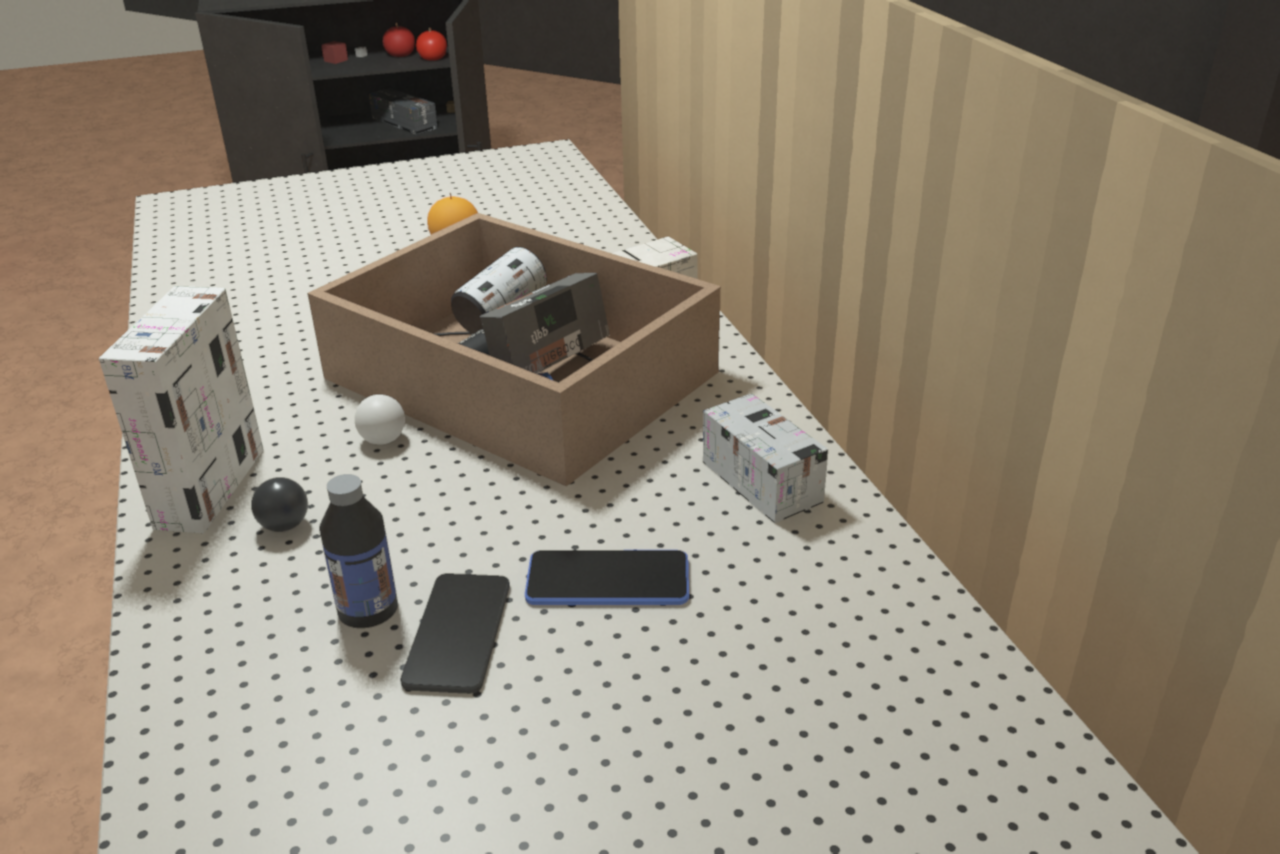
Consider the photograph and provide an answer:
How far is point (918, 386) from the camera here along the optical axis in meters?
1.337

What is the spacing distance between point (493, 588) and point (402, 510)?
0.177 metres

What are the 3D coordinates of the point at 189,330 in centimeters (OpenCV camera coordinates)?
(-44.7, -9.6, 114.3)

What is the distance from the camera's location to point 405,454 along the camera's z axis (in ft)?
4.306

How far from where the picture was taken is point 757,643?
1048 mm

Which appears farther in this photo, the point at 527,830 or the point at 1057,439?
the point at 1057,439

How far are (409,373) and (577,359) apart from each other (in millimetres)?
237

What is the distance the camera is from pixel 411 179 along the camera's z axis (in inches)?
79.98

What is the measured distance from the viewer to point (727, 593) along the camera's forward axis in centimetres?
110.5

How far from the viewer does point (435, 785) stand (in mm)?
920

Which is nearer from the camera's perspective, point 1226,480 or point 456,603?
point 1226,480

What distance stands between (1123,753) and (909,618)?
252 millimetres

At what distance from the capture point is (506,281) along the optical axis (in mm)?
1469

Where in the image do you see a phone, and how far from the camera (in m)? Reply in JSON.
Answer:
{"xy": [456, 634], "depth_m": 1.053}

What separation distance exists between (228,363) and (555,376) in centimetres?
39.8

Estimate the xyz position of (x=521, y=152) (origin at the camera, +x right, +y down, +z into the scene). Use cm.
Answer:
(-22.0, -50.9, 213.7)

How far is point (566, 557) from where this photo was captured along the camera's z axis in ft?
3.746

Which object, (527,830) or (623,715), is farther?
(623,715)
